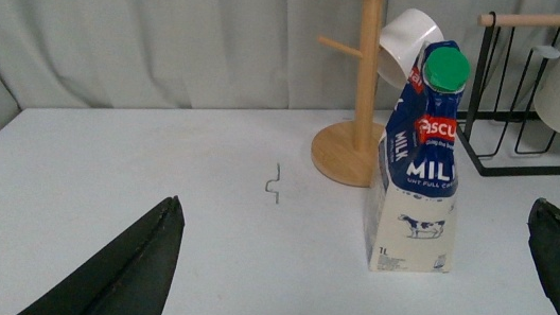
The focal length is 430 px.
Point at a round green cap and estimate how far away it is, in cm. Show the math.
Position in the image: (448, 66)
Opposite edges: (424, 69), (469, 69)
Apparent size = 469 − 424 = 45 px
Physical size ≈ 3.0 cm
Depth = focal length × physical size / apparent size = 430 × 3.0 / 45 = 28.7 cm
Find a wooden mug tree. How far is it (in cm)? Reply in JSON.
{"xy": [344, 147], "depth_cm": 53.7}
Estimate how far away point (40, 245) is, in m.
0.417
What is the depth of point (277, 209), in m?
0.465
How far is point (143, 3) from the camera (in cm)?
52.9
